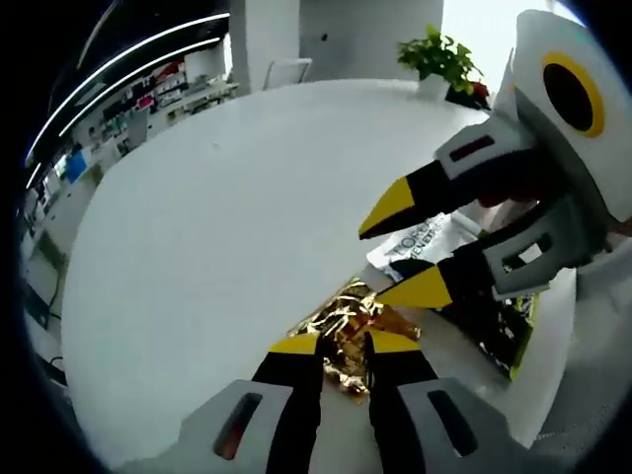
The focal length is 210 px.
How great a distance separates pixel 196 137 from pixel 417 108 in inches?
24.72

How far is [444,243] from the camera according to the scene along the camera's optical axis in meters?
0.17

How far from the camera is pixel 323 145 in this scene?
29.1 centimetres

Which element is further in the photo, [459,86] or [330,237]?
[459,86]

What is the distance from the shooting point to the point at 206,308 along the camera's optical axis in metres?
0.13

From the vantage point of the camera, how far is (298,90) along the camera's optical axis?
26.12 inches

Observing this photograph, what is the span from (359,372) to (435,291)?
6.5cm

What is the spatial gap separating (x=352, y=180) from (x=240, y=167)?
0.16 meters

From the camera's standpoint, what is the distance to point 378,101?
0.53 metres

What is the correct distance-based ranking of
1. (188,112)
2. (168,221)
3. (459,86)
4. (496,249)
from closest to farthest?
(496,249) → (168,221) → (459,86) → (188,112)

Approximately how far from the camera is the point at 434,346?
11.6 centimetres

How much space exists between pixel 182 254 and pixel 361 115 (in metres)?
0.44

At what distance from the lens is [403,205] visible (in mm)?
111

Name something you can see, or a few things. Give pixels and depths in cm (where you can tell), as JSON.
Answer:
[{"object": "white table", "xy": [217, 197], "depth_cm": 21.3}, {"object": "potted plant", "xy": [439, 54]}, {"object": "crumpled gold foil packet", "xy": [346, 331], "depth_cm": 12.5}]

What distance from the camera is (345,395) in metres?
0.10

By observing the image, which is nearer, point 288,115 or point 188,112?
point 288,115

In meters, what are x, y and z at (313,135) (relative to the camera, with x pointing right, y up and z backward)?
(-0.038, 0.180, -0.316)

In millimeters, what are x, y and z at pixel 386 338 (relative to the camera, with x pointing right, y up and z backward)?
(25, -46, -94)
